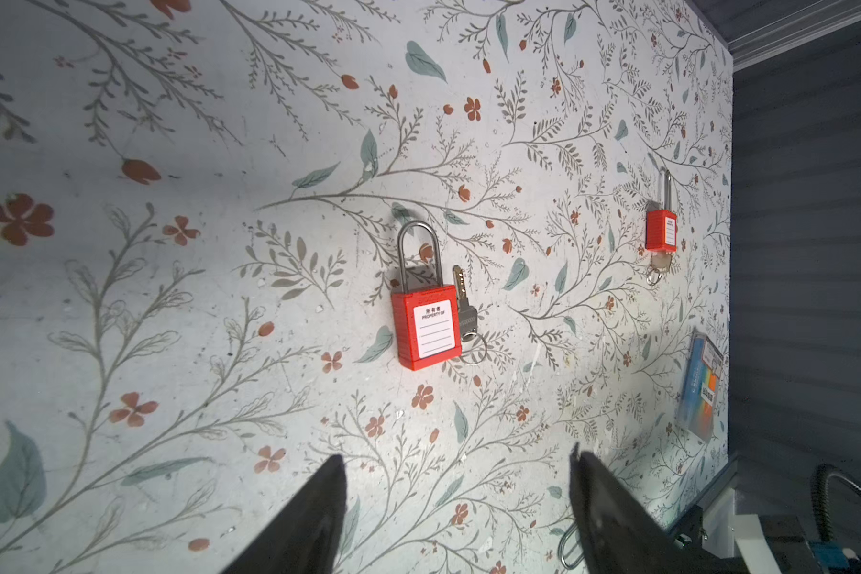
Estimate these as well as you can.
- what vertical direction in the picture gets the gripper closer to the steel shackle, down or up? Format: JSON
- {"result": "up"}
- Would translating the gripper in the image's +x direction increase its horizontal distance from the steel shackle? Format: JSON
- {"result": true}
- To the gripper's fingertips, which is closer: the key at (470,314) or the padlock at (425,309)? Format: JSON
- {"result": "padlock"}
